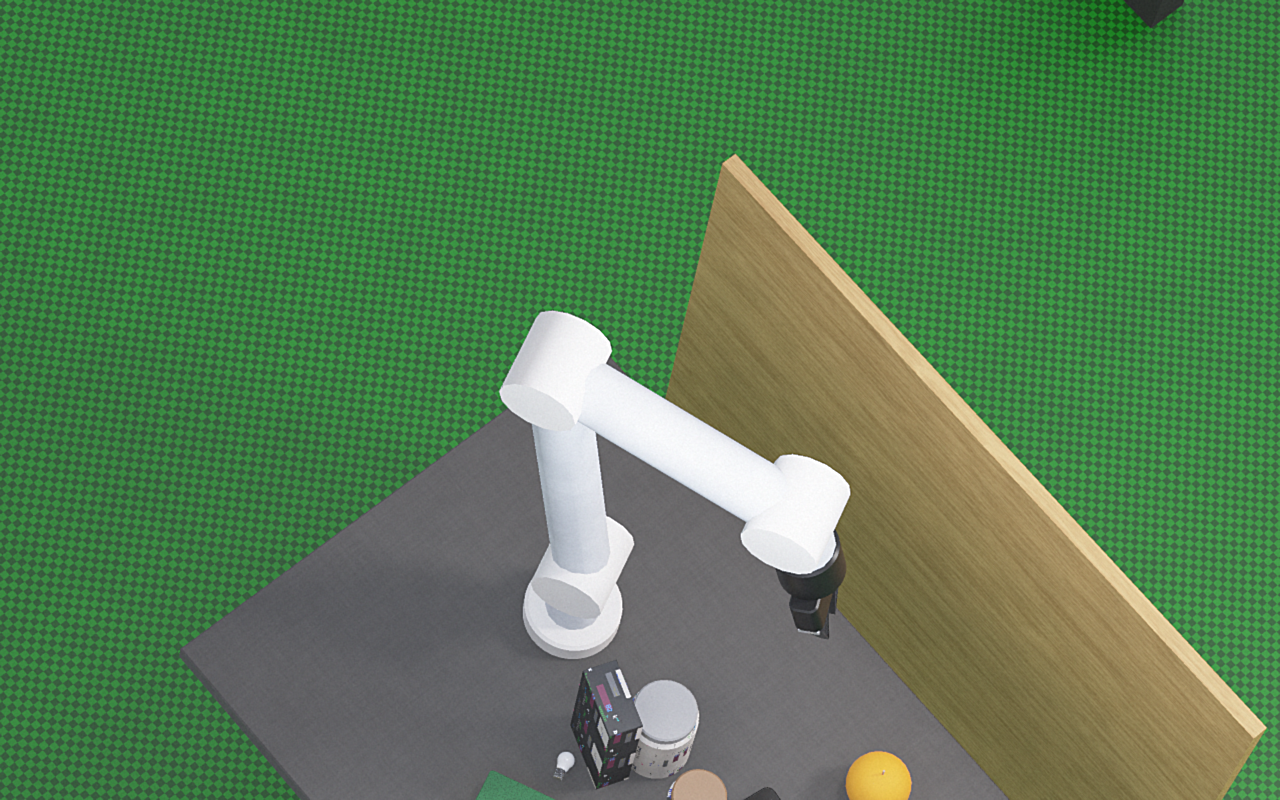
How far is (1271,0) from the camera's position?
6874 mm

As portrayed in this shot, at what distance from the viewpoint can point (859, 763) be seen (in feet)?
17.612

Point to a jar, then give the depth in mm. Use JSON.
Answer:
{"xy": [664, 728], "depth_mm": 5292}

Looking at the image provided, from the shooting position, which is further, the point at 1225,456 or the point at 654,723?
the point at 1225,456

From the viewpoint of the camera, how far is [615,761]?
5.316 metres

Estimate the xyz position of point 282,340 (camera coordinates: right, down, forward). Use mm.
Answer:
(-493, -82, 6500)

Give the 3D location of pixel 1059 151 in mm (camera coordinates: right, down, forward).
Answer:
(600, -355, 6738)

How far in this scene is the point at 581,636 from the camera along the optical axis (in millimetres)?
5423

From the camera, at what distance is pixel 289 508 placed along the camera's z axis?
639.8 centimetres

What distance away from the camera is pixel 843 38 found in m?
6.780

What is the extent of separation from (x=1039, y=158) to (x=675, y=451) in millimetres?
1935

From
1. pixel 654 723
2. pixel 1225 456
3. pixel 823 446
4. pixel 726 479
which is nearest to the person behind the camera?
pixel 726 479

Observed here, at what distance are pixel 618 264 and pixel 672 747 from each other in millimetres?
1420

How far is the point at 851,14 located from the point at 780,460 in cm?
193.6

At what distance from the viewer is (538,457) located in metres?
5.064

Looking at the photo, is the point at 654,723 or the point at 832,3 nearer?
the point at 654,723

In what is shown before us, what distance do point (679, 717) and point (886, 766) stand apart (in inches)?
9.86

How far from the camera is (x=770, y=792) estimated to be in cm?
539.5
